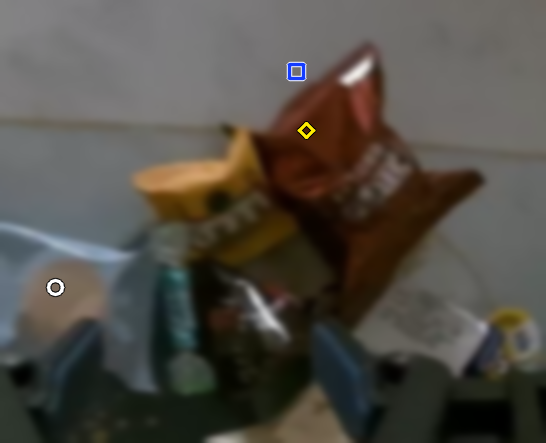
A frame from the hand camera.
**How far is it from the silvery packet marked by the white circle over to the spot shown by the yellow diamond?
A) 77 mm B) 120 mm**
B)

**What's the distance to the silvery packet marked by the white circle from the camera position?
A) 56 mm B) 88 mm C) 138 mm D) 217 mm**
D)

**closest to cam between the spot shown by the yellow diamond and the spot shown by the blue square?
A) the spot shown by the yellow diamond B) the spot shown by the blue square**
A)

